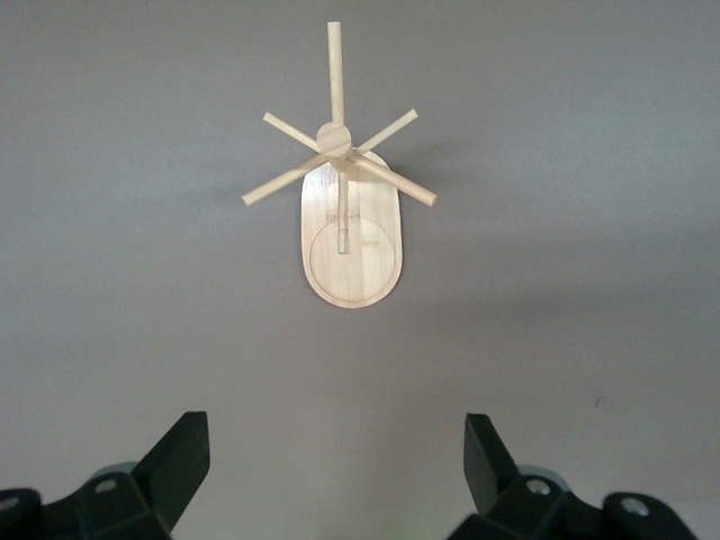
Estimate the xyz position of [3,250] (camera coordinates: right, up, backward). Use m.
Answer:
(-0.510, 0.035, -0.613)

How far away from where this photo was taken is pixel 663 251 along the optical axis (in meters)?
0.612

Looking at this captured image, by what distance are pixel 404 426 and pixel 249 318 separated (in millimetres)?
282

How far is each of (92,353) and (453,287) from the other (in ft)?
1.764

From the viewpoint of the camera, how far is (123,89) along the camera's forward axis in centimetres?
57.9

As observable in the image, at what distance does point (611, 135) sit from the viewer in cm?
58.7

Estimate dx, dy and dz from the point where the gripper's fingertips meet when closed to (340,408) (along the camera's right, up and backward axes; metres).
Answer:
(-0.024, -0.138, -0.487)

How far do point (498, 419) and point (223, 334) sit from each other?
428 millimetres

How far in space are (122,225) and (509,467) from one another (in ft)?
2.074

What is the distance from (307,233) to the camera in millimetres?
600

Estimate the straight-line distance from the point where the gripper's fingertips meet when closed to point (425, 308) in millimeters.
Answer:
473

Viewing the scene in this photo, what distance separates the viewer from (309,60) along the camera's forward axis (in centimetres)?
57.3

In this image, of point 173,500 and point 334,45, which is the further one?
point 334,45

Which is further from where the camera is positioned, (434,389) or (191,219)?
(434,389)

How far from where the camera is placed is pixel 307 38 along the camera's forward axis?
569 millimetres

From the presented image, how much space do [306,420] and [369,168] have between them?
0.445 metres

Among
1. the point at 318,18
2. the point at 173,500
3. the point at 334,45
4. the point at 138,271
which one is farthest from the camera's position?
the point at 138,271

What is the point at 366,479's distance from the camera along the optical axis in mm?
670

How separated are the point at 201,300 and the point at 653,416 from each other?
692 mm

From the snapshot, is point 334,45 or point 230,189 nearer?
point 334,45

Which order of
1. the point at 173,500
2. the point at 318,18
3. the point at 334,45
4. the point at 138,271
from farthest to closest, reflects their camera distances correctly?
the point at 138,271, the point at 318,18, the point at 334,45, the point at 173,500

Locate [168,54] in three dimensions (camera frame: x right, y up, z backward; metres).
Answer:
(-0.259, 0.292, -0.572)

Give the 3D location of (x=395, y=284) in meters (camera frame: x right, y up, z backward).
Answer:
(0.045, -0.013, -0.614)

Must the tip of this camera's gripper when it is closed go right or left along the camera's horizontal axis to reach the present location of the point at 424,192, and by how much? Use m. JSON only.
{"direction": "right", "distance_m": 0.056}

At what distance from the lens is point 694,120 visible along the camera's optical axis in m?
0.584

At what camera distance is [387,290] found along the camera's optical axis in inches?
24.14

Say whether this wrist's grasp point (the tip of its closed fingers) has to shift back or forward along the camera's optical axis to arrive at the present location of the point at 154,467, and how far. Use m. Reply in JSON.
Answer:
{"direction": "back", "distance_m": 0.049}
